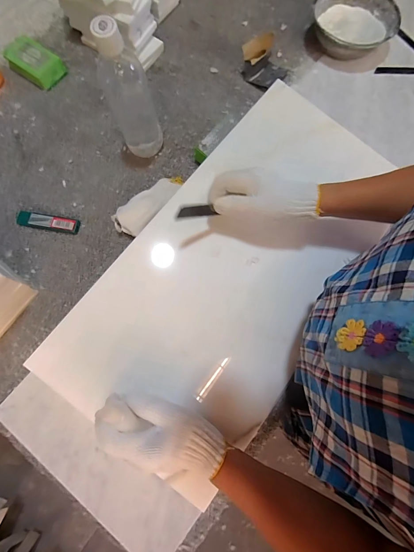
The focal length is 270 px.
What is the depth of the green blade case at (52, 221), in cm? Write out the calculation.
Endpoints: (16, 217), (79, 227)
Physical span ≈ 10.6 cm
Span in the image = √((79 - 16)² + (227 - 217)²) = 64 px
Distance = focal length × physical span / span in the image = 270 × 10.6 / 64 = 44.7 cm
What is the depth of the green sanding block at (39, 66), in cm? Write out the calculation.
Endpoints: (8, 45), (60, 80)
Physical span ≈ 12.1 cm
Span in the image = √((60 - 8)² + (80 - 45)²) = 63 px
Distance = focal length × physical span / span in the image = 270 × 12.1 / 63 = 51.9 cm
